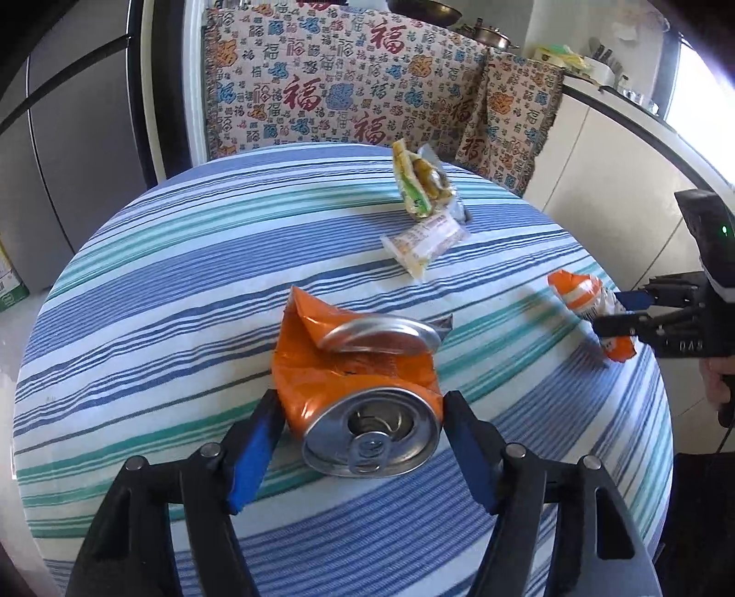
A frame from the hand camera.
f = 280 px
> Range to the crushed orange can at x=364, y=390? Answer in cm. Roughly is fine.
The camera is 10cm from the crushed orange can at x=364, y=390.
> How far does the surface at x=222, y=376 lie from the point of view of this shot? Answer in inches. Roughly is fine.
5in, roughly.
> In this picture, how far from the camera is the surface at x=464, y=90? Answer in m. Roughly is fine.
The surface at x=464, y=90 sits about 0.72m away.
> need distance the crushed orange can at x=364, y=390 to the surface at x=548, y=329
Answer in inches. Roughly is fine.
It's about 7in.
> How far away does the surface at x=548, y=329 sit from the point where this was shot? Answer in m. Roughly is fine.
About 0.20m.
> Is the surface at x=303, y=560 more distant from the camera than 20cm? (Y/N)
N
